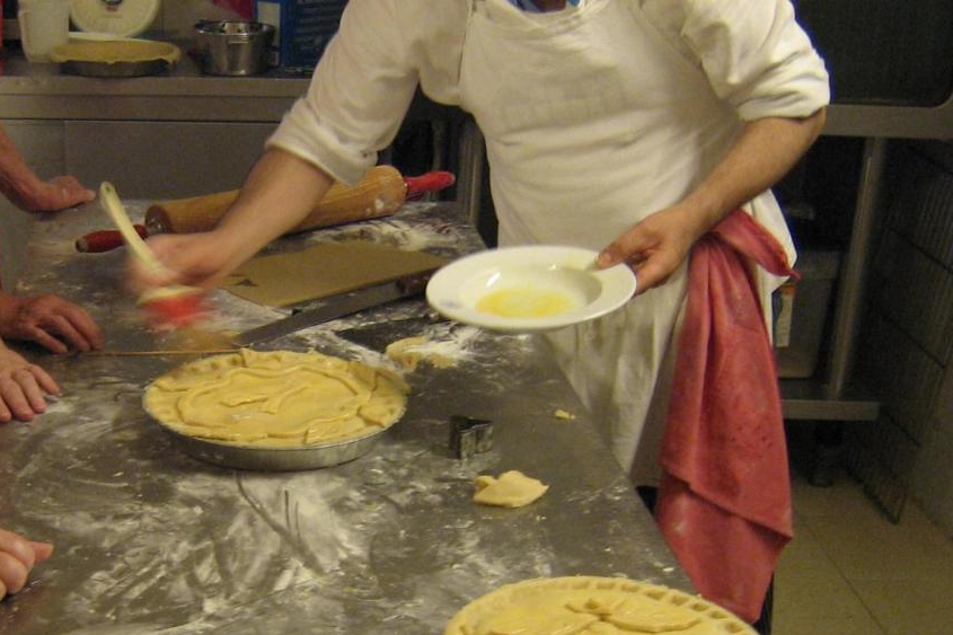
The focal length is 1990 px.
**When you look at this picture and think about how far things are from the camera, which would you say is nearer, the white ceramic plate near [529, 287] or the wooden rolling pin near [326, 211]?**
the white ceramic plate

**How far does the spot at pixel [205, 552] lie from the point of view of this shot?**
1.84 m

**Which of the spot at pixel [139, 539] or the red towel is the shorter distance from the camera?**
the spot at pixel [139, 539]

**Tell me the distance from the viewpoint to the spot at pixel [526, 54].**
2.26 m

